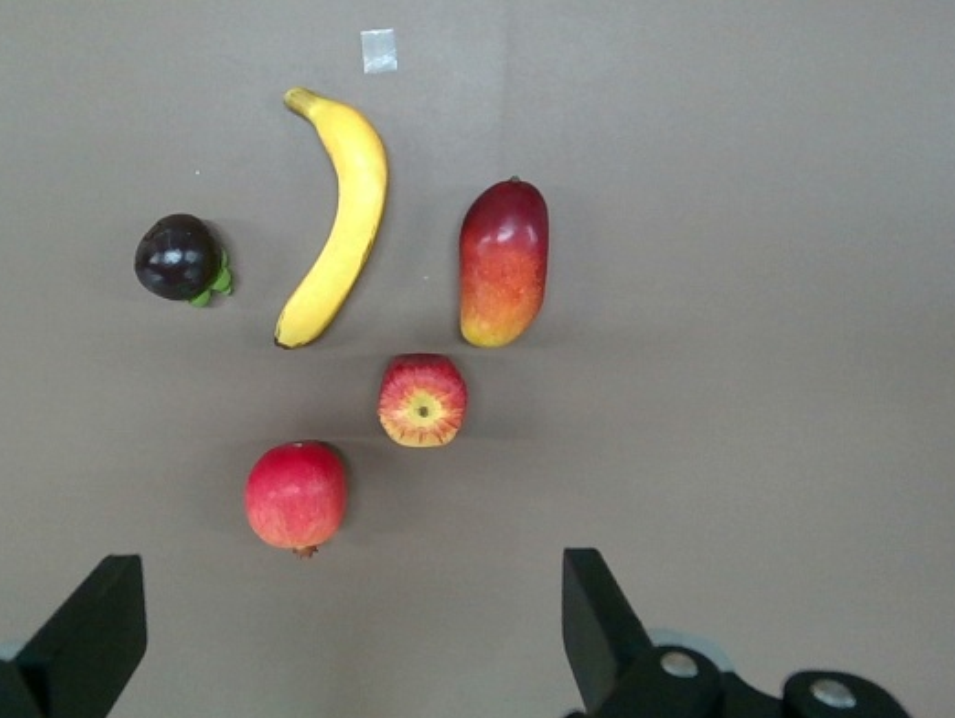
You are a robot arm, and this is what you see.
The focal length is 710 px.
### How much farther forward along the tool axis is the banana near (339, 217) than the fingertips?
35.0 centimeters

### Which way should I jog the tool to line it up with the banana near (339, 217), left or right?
left

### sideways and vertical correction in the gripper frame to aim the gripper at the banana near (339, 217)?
left: 3.5 centimeters; up: 9.0 centimeters

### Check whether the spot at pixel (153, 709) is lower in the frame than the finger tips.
yes

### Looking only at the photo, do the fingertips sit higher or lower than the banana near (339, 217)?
lower

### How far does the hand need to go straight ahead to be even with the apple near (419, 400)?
33.2 centimeters

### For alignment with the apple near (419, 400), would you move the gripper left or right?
right

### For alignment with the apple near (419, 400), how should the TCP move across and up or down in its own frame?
right: 2.2 centimeters; down: 3.8 centimeters

